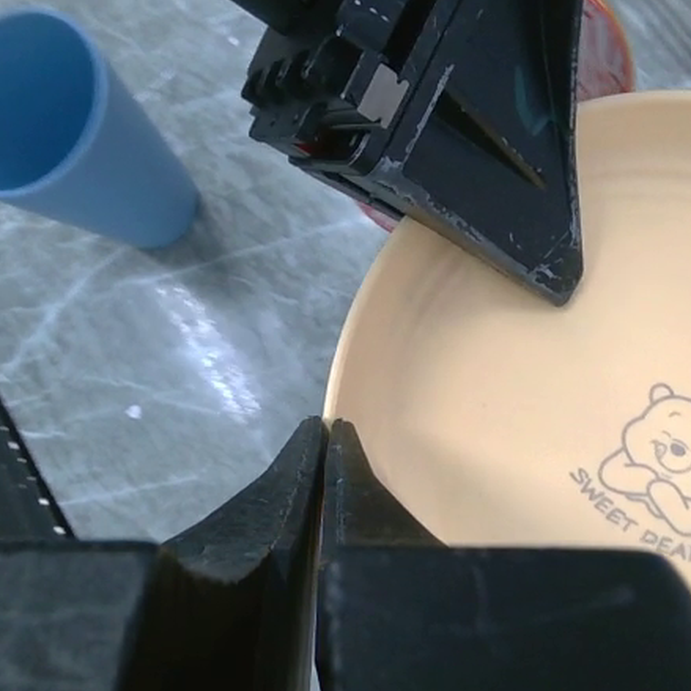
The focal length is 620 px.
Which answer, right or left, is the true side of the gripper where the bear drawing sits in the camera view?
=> right
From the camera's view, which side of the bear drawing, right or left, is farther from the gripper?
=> right
